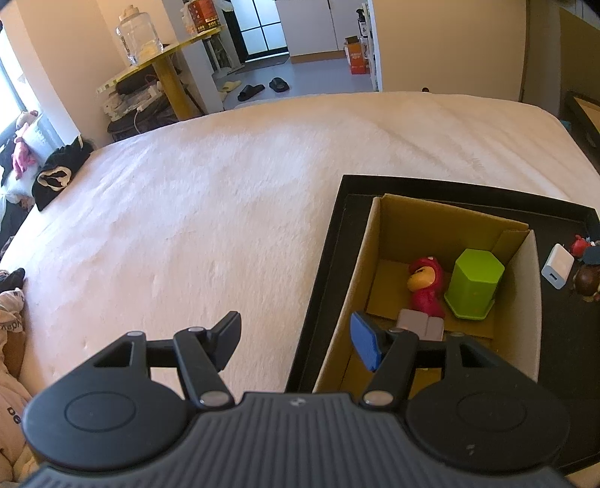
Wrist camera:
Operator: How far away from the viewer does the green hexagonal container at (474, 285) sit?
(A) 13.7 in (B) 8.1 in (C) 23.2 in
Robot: (B)
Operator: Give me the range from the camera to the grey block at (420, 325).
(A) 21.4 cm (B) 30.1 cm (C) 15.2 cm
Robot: (A)
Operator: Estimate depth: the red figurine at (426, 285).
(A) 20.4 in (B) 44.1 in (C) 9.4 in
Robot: (C)
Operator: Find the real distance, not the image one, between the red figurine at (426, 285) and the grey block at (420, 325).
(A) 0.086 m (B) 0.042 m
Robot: (B)
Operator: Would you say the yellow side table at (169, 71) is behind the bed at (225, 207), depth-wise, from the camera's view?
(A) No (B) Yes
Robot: (B)
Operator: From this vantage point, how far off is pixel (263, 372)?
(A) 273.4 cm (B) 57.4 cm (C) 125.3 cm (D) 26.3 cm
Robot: (D)
